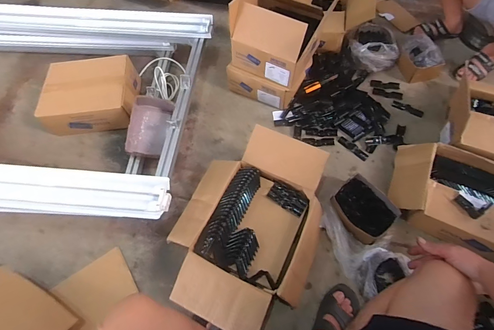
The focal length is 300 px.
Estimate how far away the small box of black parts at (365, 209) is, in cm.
99.2
